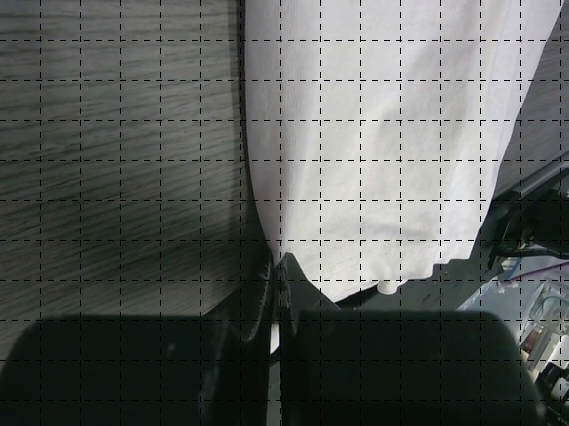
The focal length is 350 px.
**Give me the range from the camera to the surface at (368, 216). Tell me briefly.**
178 mm or so.

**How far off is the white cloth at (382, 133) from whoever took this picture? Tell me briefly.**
161 mm or so.

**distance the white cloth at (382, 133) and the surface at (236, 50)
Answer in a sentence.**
They're about 83 mm apart.

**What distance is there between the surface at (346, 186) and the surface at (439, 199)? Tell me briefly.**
Approximately 82 mm.

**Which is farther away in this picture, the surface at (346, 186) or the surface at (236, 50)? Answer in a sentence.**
It would be the surface at (346, 186).

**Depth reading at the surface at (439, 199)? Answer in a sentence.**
It's roughly 211 mm from the lens.

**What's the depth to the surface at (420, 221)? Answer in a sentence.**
It's roughly 208 mm from the lens.

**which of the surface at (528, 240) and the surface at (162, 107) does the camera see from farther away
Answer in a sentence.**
It would be the surface at (528, 240).

